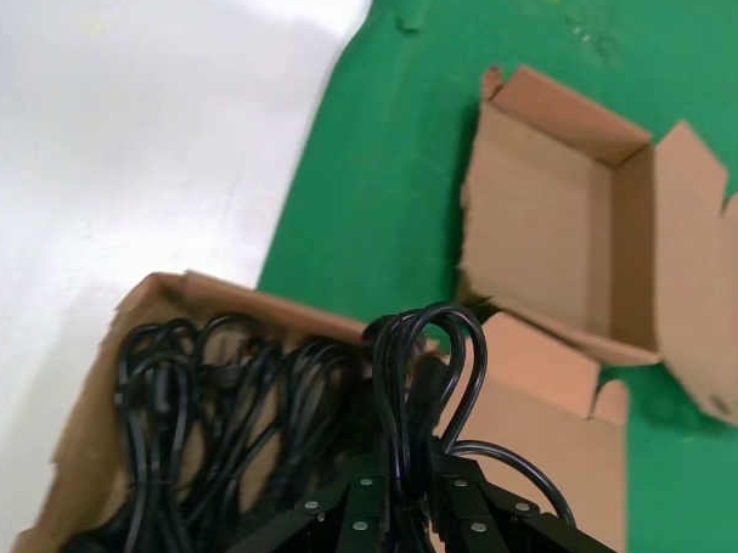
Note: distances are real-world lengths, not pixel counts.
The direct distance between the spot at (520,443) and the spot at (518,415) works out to 2 centimetres.
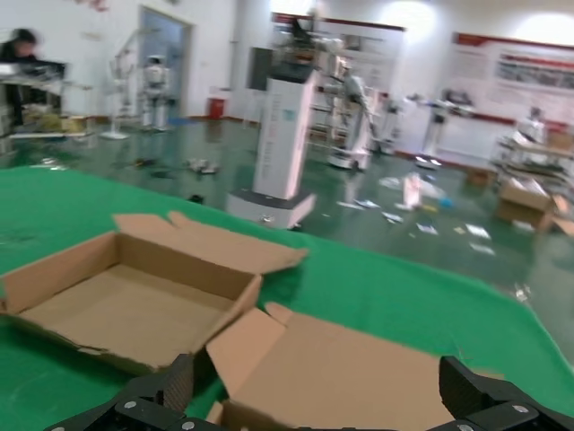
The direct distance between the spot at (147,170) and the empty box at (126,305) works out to 386 centimetres.
